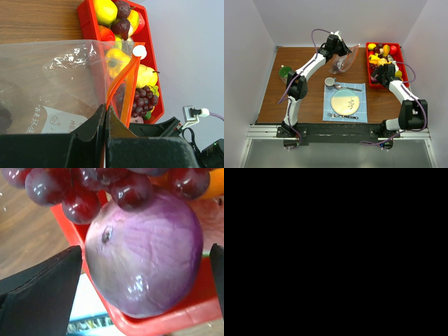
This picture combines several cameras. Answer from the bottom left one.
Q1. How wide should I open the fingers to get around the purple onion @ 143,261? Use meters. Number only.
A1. 0.066

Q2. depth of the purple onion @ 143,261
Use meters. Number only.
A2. 0.117

